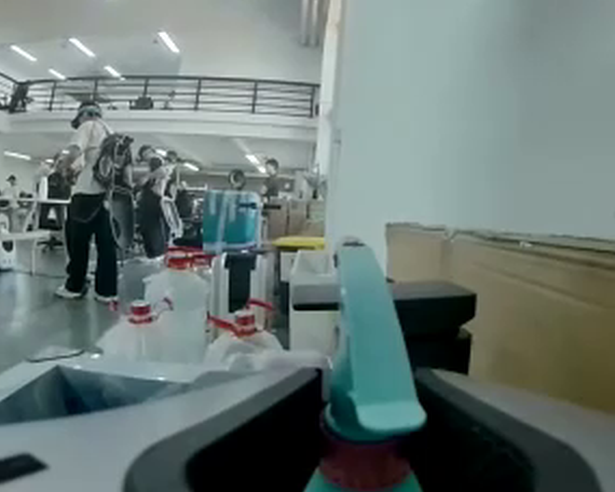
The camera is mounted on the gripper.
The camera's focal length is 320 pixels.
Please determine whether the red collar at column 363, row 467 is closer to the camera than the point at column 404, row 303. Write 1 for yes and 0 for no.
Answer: 1
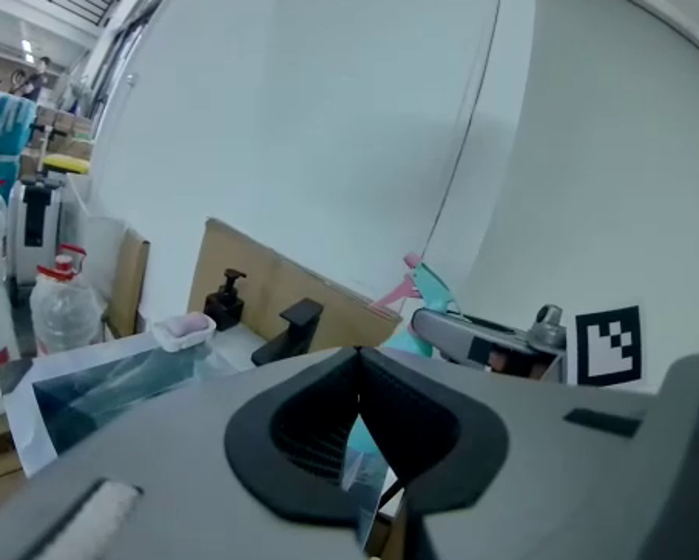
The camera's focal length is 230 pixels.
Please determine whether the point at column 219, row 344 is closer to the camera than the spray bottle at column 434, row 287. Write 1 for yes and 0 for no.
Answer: 0
